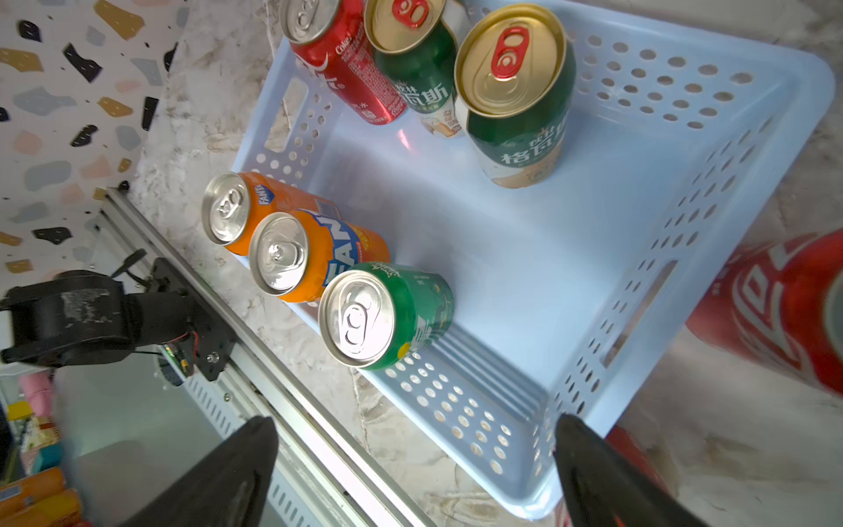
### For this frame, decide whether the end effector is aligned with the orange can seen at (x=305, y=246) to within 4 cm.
no

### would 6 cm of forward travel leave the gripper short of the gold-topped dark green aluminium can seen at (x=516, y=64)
yes

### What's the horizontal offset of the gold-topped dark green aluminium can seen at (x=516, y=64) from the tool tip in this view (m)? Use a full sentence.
The lateral move that lines the hand up with the gold-topped dark green aluminium can seen at (x=516, y=64) is 0.049 m to the right.

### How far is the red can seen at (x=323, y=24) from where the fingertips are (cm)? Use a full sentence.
The distance from the fingertips to the red can seen at (x=323, y=24) is 23.4 cm.

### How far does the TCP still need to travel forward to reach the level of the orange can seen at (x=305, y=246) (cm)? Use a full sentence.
For the fingertips to be even with the orange can seen at (x=305, y=246), the arm must advance 11.6 cm.

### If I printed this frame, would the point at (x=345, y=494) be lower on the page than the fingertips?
Yes.

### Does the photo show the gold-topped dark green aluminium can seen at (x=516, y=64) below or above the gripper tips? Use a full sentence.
In the photo, the gold-topped dark green aluminium can seen at (x=516, y=64) is above the gripper tips.

